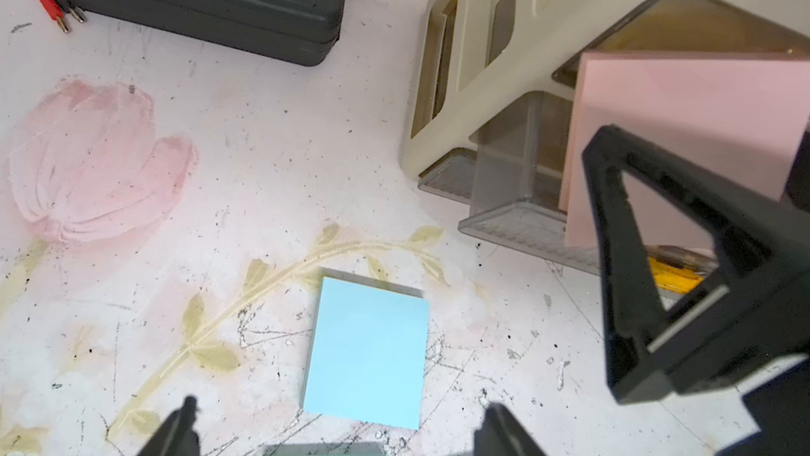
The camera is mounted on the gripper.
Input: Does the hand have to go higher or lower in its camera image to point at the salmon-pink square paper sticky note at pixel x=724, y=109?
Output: up
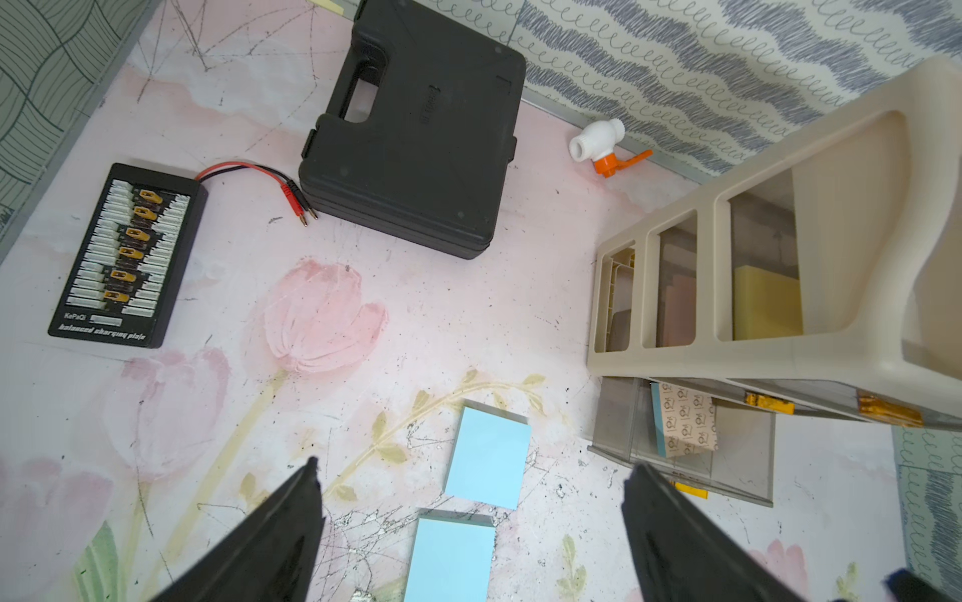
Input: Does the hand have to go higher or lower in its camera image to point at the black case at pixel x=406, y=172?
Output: up
